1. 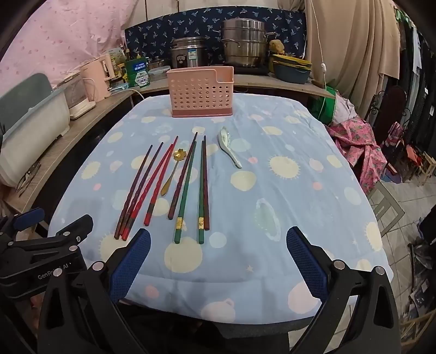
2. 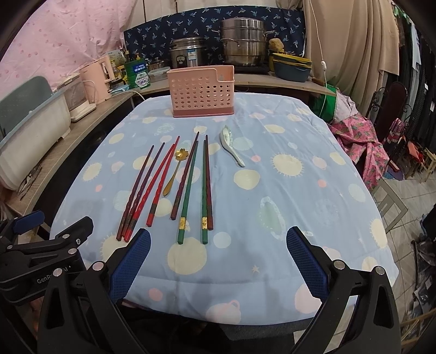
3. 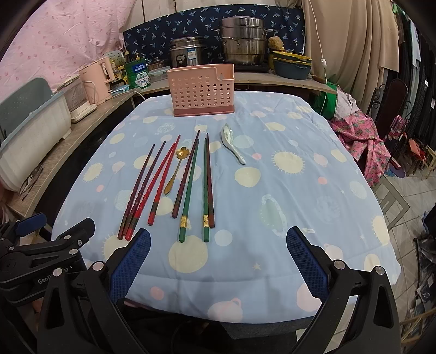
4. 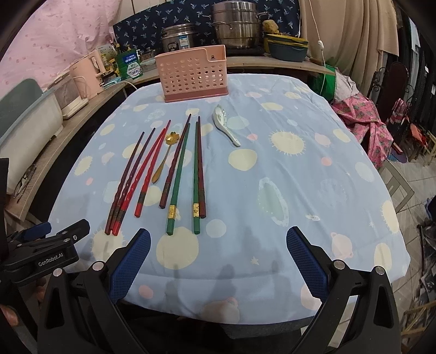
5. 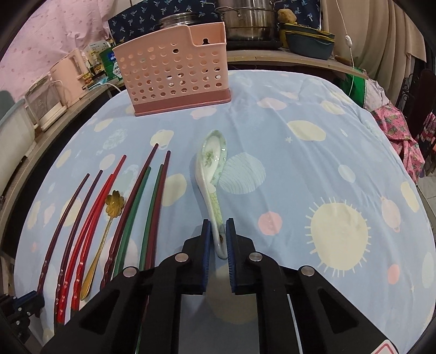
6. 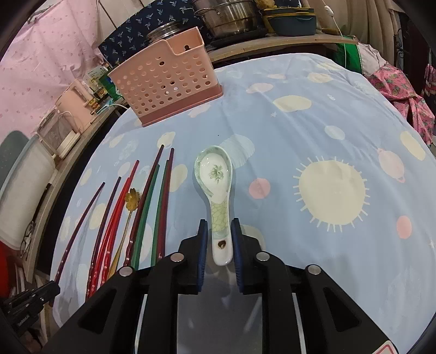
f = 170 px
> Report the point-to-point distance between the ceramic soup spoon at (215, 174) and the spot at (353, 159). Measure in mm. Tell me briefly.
Just about 133 mm.
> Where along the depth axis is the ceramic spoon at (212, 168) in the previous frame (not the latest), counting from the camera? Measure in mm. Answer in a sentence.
It's 156 mm away.
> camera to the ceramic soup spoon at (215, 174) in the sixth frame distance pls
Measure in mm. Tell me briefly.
156 mm from the camera.
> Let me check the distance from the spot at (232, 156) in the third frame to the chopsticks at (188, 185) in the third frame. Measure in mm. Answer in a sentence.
That's roughly 107 mm.
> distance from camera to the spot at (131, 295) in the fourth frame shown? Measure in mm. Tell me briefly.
About 149 mm.
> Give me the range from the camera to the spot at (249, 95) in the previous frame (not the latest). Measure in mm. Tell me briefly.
About 267 mm from the camera.
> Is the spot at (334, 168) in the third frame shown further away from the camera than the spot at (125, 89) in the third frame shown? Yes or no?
no
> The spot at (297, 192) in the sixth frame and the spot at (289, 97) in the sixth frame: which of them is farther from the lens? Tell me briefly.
the spot at (289, 97) in the sixth frame
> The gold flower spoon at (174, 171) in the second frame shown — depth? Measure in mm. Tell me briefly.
Roughly 313 mm.
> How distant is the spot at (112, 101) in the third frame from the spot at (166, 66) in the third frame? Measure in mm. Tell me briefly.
Around 641 mm.
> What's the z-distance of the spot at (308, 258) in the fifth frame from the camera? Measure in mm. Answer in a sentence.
I'd estimate 102 mm.
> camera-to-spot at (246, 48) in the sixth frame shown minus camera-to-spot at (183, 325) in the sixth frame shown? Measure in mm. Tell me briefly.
About 353 mm.
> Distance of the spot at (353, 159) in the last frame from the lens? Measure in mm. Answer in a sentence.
I'd estimate 118 mm.
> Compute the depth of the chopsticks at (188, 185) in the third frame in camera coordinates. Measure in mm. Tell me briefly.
282 mm or so.
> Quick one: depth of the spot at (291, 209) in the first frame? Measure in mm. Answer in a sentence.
It's 253 mm away.
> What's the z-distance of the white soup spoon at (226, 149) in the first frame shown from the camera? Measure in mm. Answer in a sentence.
That's 349 mm.
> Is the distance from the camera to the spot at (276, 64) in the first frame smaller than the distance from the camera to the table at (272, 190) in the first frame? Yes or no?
no
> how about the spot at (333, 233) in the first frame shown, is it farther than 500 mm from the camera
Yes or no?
no
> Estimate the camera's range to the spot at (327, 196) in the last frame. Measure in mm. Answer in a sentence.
I'd estimate 113 mm.
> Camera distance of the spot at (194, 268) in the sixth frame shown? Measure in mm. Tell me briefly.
74 mm.
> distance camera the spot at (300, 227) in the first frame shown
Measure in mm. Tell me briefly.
Maybe 231 mm.
